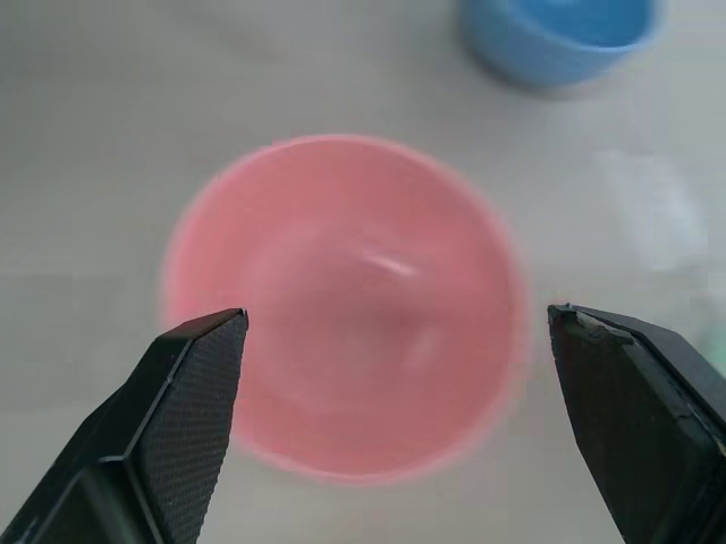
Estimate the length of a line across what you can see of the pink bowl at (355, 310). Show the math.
True span ≈ 13.6 cm
Opposite edges: (255, 153), (450, 457)
Span in the image = √((450 - 255)² + (457 - 153)²) = 361 px
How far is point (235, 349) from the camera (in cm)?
9.7
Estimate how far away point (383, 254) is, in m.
0.220
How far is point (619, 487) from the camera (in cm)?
7.2
